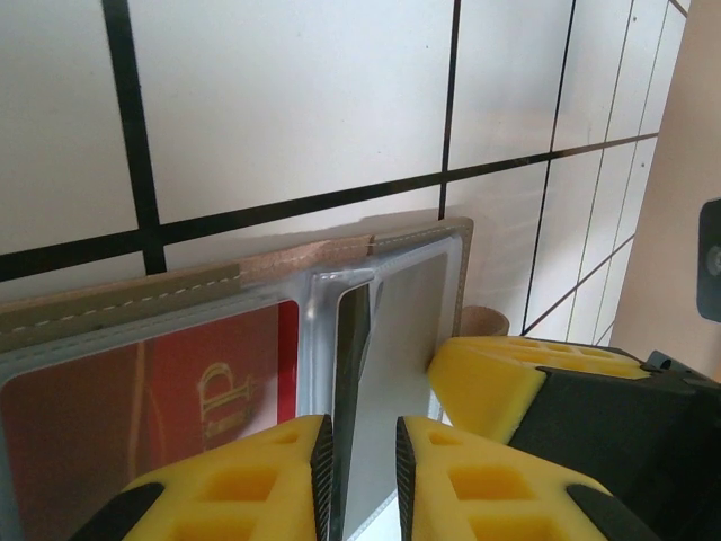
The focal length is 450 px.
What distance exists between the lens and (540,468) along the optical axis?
0.223 feet

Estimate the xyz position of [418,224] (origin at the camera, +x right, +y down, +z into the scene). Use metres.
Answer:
(0.019, -0.016, 0.144)

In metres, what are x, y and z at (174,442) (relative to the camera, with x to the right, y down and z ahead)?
(-0.034, 0.032, 0.083)

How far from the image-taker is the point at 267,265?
0.096 m

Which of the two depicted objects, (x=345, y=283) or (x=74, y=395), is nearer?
(x=74, y=395)

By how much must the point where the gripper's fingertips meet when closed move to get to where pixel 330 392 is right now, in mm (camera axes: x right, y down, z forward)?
(-8, -4, 17)

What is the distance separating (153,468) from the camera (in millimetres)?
81

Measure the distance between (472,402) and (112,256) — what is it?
0.107 m

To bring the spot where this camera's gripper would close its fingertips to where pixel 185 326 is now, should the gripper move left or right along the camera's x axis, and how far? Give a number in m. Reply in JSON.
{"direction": "left", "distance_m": 0.032}

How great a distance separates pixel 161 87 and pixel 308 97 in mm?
33

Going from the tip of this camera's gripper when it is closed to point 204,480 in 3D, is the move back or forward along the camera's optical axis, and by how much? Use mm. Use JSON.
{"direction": "back", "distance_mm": 28}

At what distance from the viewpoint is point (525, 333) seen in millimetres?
259

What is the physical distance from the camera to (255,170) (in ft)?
0.304

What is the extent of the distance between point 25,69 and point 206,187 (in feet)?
0.105

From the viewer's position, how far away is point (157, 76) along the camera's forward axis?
0.241 feet

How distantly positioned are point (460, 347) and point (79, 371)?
11.2 centimetres

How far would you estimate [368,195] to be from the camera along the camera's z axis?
0.122 meters

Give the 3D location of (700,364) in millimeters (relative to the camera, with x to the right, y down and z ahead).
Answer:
(387, 104, 500)

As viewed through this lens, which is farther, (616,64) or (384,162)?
(616,64)

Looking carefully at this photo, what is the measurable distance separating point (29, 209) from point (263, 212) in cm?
4.3

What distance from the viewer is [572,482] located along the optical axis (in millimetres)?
63

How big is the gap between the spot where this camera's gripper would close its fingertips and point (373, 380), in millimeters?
34

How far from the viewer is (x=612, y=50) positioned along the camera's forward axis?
25.4cm

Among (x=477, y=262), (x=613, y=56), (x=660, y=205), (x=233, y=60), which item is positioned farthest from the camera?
(x=660, y=205)

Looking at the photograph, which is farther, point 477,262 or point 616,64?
point 616,64

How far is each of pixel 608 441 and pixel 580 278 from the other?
0.765 feet

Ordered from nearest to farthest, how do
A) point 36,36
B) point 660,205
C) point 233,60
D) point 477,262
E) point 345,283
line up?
1. point 36,36
2. point 233,60
3. point 345,283
4. point 477,262
5. point 660,205
